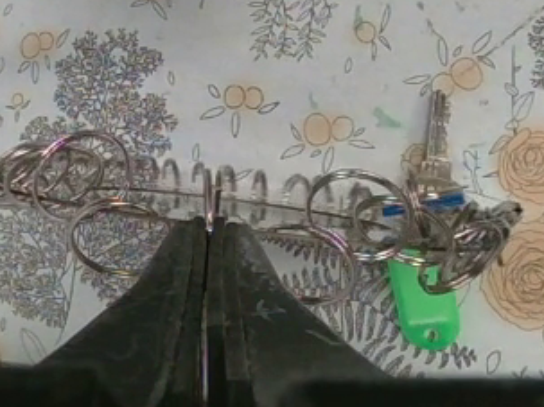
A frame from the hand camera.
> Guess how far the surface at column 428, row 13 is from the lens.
0.299m
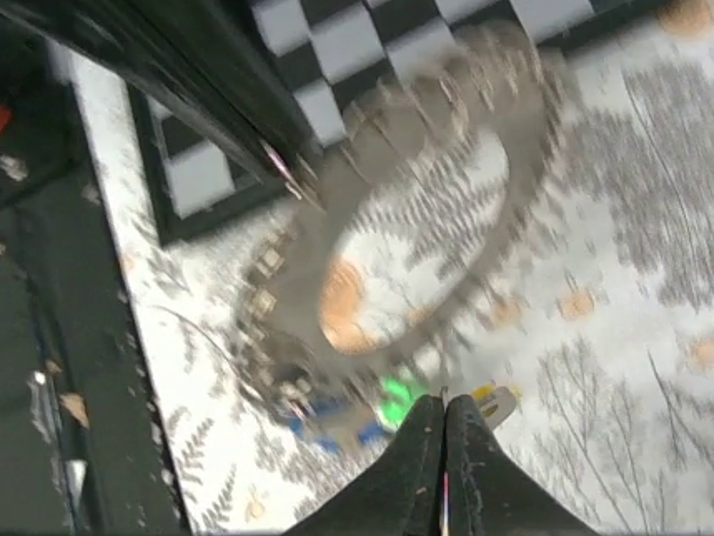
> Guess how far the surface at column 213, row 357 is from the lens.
0.406m
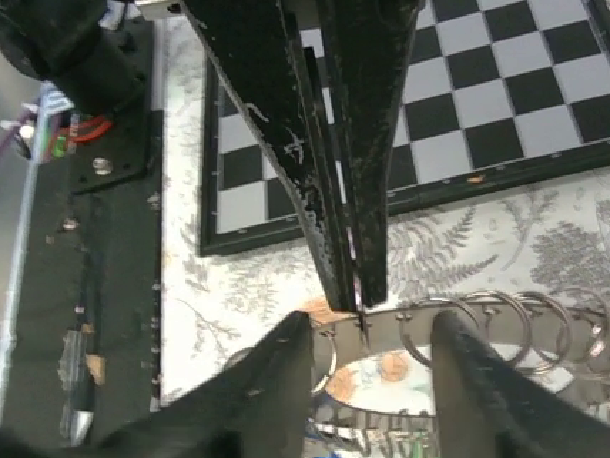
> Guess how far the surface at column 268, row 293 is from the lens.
0.425m
